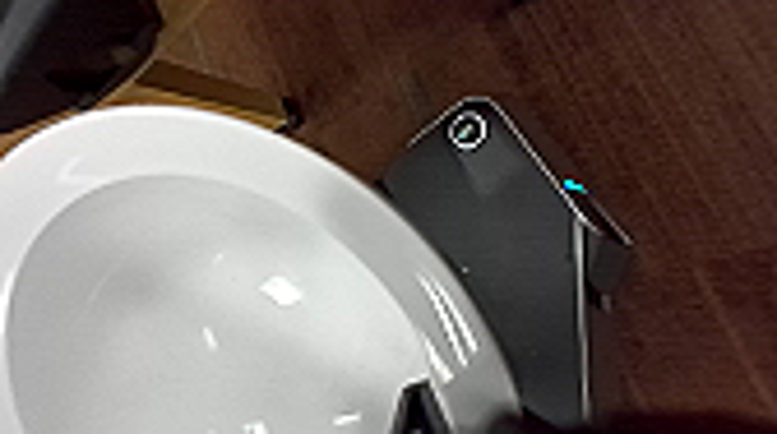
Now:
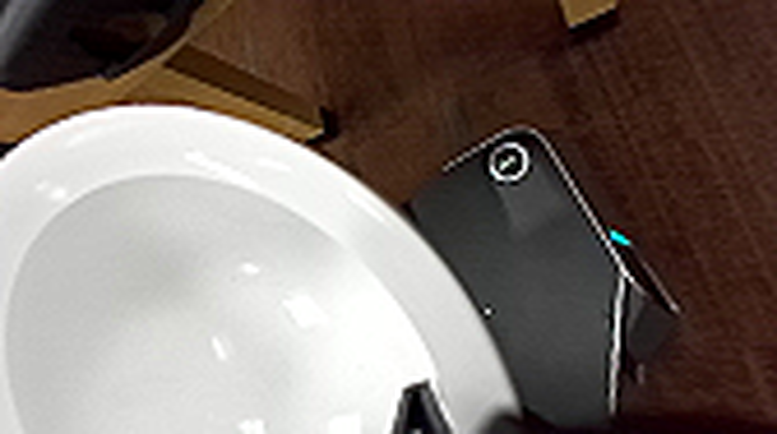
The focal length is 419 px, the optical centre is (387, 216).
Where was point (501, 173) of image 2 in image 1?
[461, 141]
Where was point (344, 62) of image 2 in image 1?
[297, 48]
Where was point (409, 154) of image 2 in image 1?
[374, 132]
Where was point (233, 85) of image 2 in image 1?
[192, 89]
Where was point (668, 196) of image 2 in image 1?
[614, 139]
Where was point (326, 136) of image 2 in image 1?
[290, 124]
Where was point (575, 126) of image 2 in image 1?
[525, 85]
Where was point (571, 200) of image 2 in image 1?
[525, 157]
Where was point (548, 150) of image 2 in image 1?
[501, 115]
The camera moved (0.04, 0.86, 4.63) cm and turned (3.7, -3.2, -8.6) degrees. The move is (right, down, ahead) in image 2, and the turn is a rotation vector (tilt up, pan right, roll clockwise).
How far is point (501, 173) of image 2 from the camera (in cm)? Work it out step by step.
Match in image 1: (461, 141)
Lens distortion: small
Without the rotation = (461, 141) rotated by (-3.7, 3.2, 8.6) degrees = (493, 181)
Disparity in x = 493 - 501 = -8 px, too small to triangulate
Depth by eye ~ 58.2 cm
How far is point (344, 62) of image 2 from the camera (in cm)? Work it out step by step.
Match in image 1: (297, 48)
Lens distortion: small
Without the rotation = (297, 48) rotated by (-3.7, 3.2, 8.6) degrees = (346, 70)
Disparity in y = 70 - 62 = 8 px, too small to triangulate
Depth by eye ~ 115.7 cm
